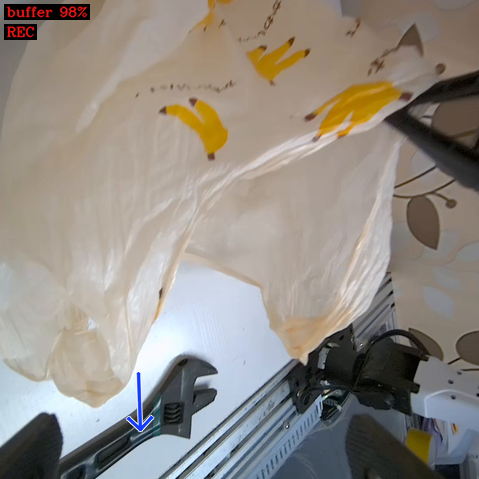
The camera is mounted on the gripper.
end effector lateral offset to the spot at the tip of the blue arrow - Left: 7 cm
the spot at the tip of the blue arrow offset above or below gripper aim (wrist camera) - Down: 20 cm
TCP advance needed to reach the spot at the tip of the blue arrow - 14 cm
